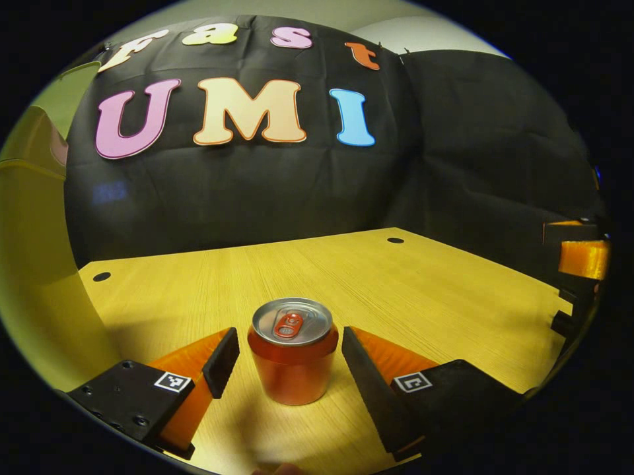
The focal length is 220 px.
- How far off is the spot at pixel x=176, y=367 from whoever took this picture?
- 6.8 cm.
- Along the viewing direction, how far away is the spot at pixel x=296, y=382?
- 10.2 cm.
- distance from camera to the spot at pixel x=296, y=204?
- 62.5 cm.
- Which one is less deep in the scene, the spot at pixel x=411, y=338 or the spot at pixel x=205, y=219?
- The spot at pixel x=411, y=338.
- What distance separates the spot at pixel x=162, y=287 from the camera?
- 30.3 cm.
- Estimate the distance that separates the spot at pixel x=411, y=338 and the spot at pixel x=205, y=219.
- 56.4 cm.
